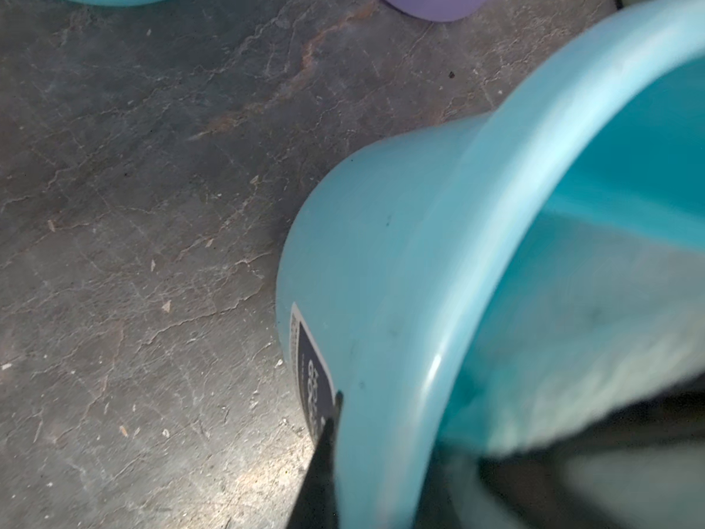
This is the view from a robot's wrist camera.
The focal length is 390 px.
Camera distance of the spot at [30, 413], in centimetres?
approx. 22.3 cm
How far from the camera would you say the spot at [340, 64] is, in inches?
approx. 11.1 in
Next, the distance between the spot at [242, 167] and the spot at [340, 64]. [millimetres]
approx. 105 mm
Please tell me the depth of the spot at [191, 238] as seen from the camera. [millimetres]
approx. 248 mm
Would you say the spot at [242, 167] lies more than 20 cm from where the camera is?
yep
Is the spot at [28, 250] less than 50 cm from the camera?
yep
